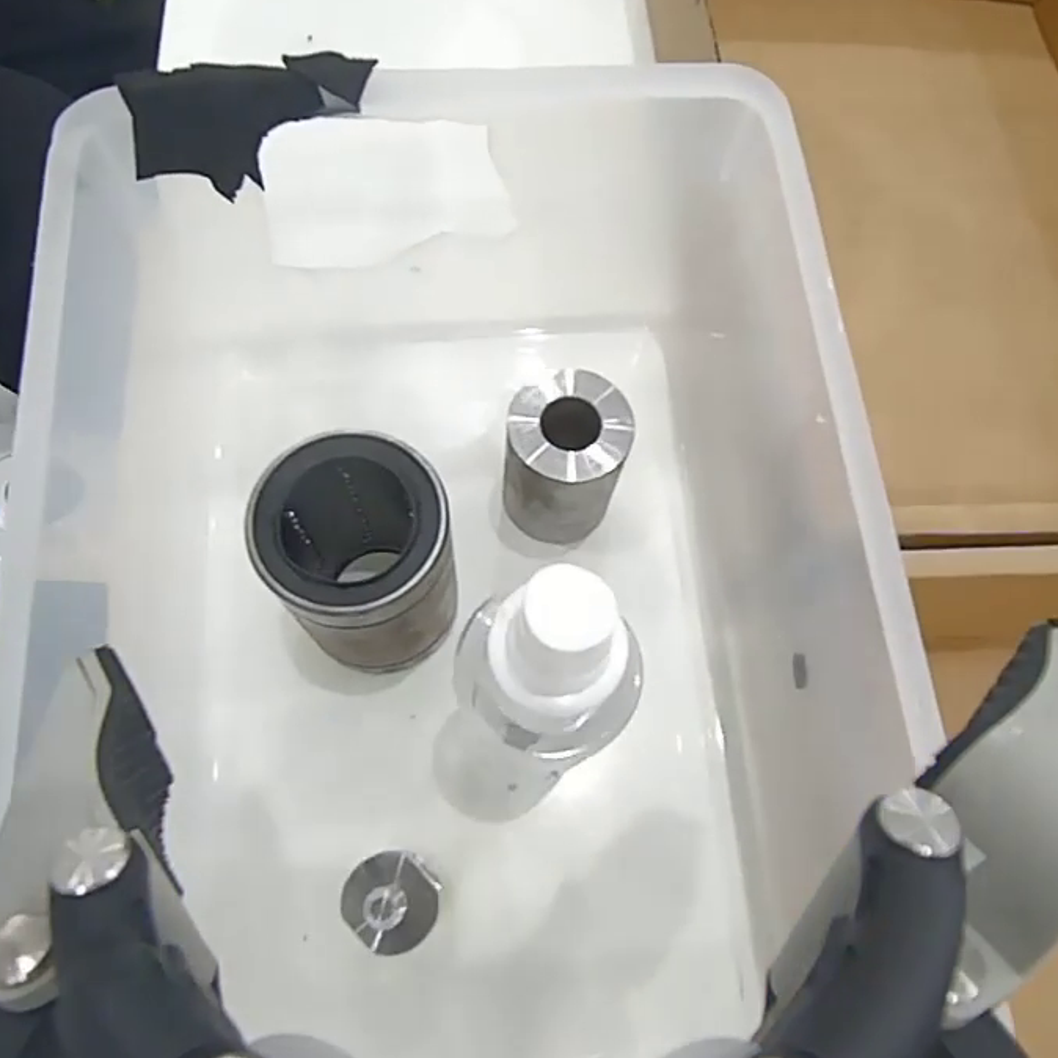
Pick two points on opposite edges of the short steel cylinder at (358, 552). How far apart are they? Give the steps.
True size ≈ 4.8 cm
Opposite edges: (254, 563), (450, 543)
Size in the image = √((450 - 254)² + (563 - 543)²) = 197 px
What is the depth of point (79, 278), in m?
0.185
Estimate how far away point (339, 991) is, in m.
0.220
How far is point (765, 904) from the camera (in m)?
0.228
